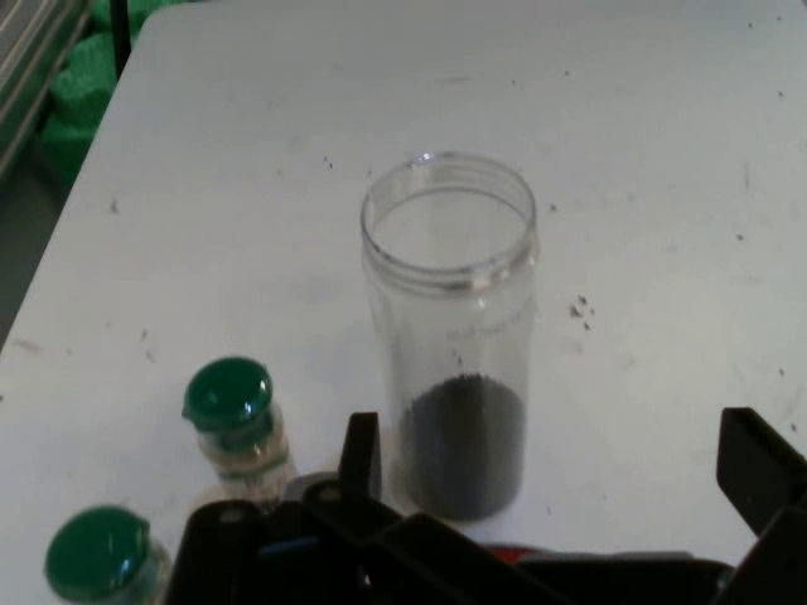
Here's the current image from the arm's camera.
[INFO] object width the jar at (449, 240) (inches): 2.3
